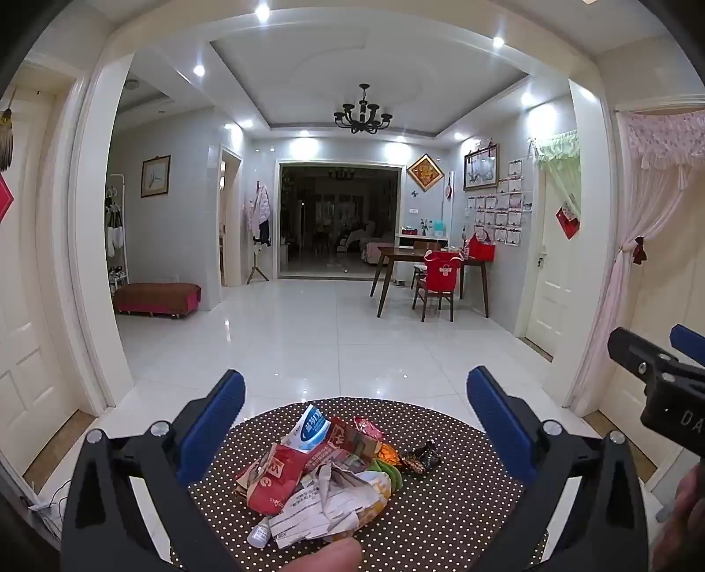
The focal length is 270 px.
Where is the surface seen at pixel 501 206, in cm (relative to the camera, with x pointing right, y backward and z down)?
(174.8, -279.1, -107.2)

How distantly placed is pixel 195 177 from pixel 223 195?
1.05m

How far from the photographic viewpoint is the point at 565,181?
1.70 meters

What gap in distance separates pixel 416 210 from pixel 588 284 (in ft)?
11.37

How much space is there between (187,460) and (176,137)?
3.62 meters

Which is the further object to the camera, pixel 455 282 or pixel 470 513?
pixel 455 282

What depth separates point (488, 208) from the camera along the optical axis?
307.6cm

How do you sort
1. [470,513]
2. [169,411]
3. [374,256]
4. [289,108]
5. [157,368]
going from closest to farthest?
[470,513]
[169,411]
[157,368]
[289,108]
[374,256]

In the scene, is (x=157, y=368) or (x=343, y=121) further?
(x=343, y=121)

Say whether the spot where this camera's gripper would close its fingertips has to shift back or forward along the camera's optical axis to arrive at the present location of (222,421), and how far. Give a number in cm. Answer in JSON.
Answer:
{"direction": "back", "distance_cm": 4.5}

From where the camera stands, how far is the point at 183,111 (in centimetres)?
223.5

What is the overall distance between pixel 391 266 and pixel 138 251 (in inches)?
123.31

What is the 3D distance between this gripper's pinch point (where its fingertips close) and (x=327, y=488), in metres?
0.26

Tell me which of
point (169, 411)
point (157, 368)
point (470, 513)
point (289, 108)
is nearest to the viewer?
point (470, 513)

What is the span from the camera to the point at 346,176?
4.92 m

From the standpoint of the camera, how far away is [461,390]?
1680 mm

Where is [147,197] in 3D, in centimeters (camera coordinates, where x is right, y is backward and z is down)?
(-247.9, -239.9, -118.5)

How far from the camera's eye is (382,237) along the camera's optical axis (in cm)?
535.5

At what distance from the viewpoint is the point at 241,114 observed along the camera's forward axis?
280.5 centimetres

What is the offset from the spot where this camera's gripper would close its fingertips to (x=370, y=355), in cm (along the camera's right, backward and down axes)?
(12.9, -203.9, 44.4)

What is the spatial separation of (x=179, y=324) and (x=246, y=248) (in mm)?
1945

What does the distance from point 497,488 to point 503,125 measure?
3586mm

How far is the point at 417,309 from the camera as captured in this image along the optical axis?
3344 millimetres

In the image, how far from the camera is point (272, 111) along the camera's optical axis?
120.75 inches

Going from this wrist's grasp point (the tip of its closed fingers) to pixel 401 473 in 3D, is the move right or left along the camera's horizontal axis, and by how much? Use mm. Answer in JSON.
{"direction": "right", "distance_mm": 73}

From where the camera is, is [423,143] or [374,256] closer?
[423,143]

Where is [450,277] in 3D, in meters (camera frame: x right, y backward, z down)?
(1.027, -2.798, -0.197)
